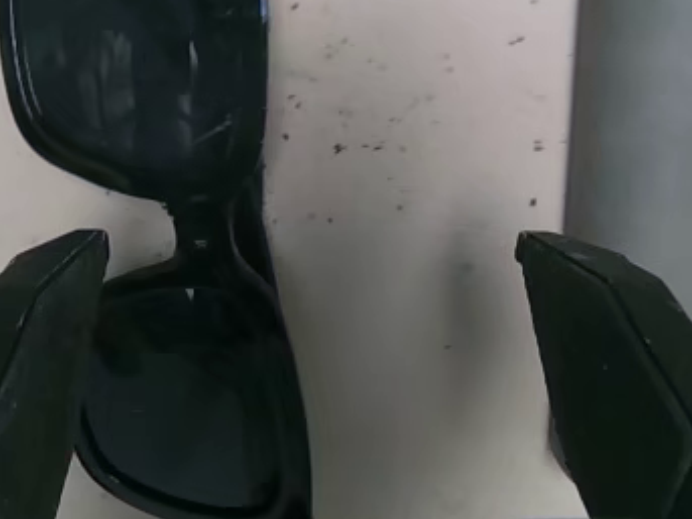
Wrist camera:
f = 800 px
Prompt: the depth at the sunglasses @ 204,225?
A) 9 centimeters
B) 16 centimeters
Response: B)

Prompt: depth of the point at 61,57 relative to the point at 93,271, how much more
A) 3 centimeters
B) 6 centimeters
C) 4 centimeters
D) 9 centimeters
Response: A)

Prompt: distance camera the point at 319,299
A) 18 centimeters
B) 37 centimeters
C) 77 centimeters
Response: A)

